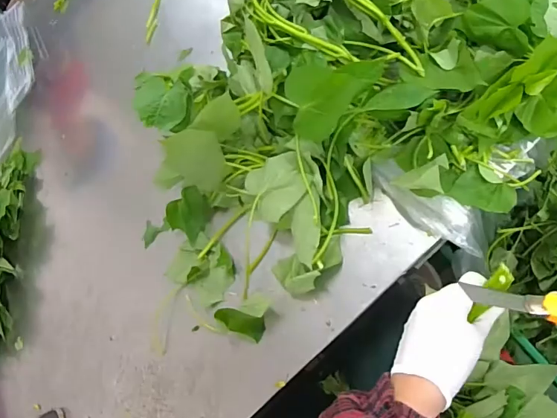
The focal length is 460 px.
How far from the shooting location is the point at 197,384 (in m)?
0.542

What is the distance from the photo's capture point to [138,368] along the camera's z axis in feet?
1.935

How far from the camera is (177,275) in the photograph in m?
0.600

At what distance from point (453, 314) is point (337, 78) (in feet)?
0.772

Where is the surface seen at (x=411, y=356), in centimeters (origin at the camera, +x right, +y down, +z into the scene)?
(9.8, 11.9, 34.0)

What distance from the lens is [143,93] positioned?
1.805 ft

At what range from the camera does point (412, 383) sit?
0.322m

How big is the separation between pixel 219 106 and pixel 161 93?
98 mm

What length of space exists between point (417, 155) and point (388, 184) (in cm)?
4.4

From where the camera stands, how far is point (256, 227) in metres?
0.550

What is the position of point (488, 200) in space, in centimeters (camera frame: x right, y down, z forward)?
(21.7, -0.8, 43.9)

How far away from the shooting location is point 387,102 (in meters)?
0.432

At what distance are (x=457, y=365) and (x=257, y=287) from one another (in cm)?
27.7

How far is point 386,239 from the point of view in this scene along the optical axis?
47.8cm

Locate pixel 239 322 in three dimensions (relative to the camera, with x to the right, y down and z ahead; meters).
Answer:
(-0.051, 0.127, 0.512)

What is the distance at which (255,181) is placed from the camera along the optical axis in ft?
1.687
